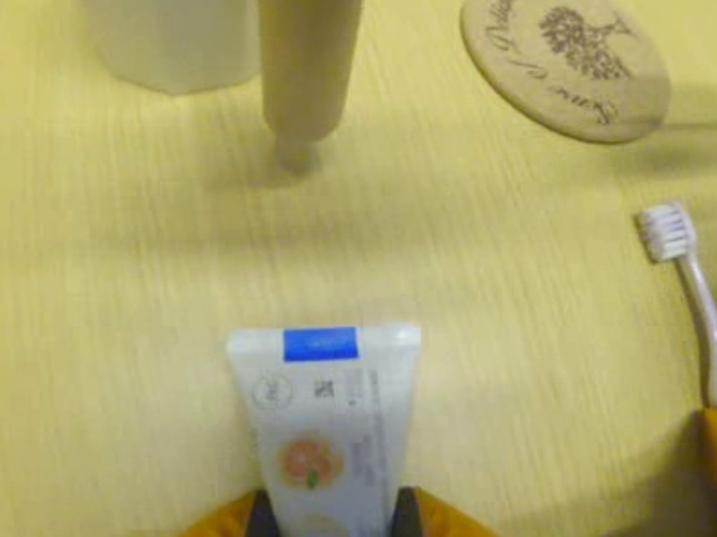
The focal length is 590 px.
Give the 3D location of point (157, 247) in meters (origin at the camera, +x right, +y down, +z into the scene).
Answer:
(-0.059, -0.007, 0.163)

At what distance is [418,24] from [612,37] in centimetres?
8.7

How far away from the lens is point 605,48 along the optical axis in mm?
209

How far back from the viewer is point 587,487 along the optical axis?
0.16 meters

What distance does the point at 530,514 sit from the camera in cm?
15.8

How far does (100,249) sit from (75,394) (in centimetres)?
4.9

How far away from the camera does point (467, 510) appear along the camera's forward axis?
0.15 m

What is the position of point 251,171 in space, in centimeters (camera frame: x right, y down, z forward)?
(-3.3, -3.4, 17.4)

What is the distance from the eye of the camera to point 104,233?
0.16 m

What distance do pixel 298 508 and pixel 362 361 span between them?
1.83 inches

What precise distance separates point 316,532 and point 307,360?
51mm

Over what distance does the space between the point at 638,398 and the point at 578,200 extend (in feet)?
0.26

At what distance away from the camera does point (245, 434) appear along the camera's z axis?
0.496ft

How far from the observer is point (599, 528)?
15.9 centimetres

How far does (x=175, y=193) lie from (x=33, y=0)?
12.1cm

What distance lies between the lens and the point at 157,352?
0.15m

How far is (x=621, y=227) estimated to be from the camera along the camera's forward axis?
0.19 meters

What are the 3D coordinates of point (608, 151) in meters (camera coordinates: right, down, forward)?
(0.093, -0.049, 0.196)
